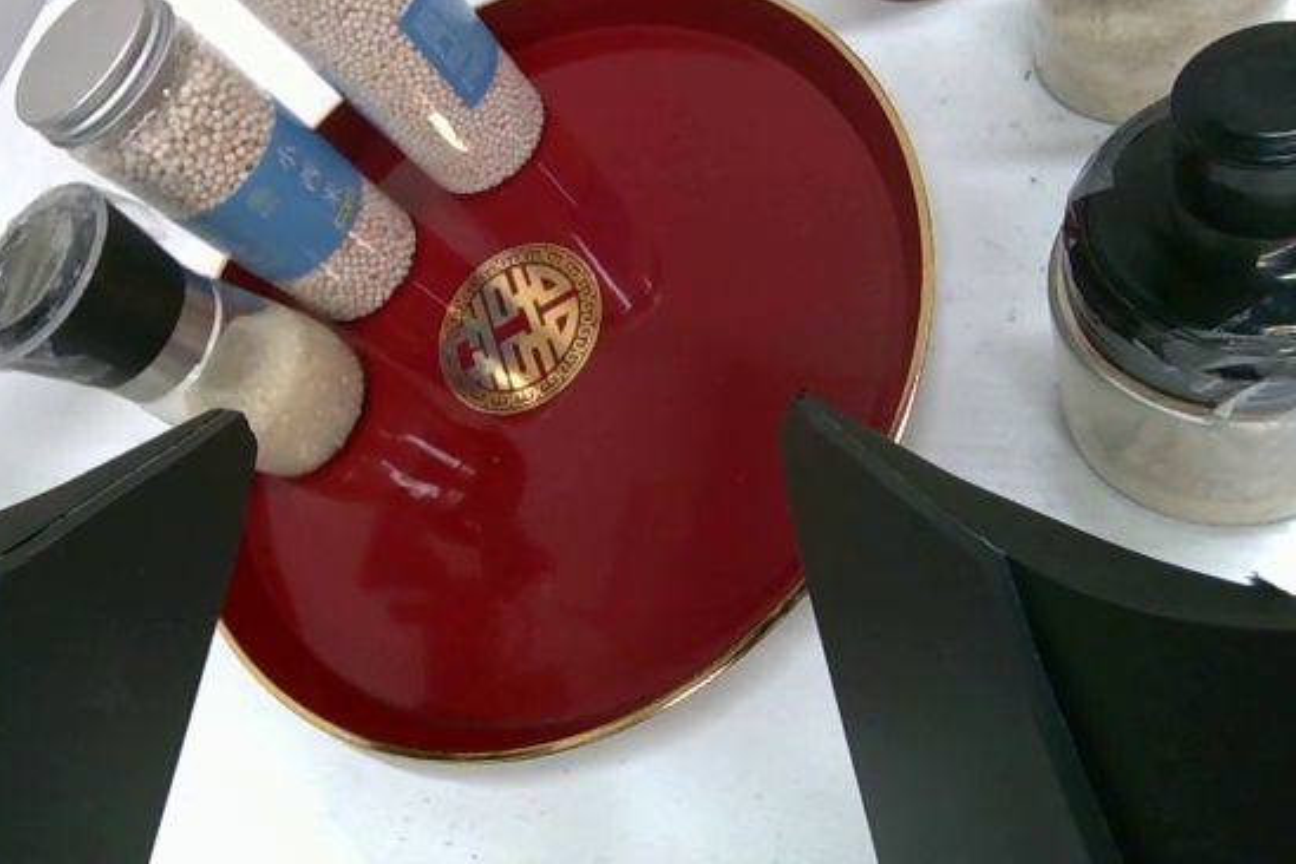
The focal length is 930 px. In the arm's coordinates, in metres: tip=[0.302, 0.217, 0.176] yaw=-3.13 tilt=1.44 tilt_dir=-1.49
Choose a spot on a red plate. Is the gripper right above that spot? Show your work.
Red plate: at (485, 586)
Spot straight below the gripper: (762, 602)
Gap right in the picture ≈ -0.097 m
Gap up in the picture ≈ 0.021 m
Picture right, in the arm's axes = (cos(yaw), sin(yaw)) = (cos(-3.13), sin(-3.13)) = (-1.000, -0.012)
Picture up, in the arm's axes = (-sin(yaw), cos(yaw)) = (0.012, -1.000)
Move = gap right × picture right + gap up × picture up = -0.097 × (-1.000, -0.012) + 0.021 × (0.012, -1.000) = (0.097, -0.020) m
New position = tip + move = (0.302, 0.217) + (0.097, -0.020) = (0.399, 0.197) m
Length of the move = √(0.097² + (-0.020)²) = 0.099 m
Lined up (within 0.02 m)? 0.099 ≥ 0.02, so no
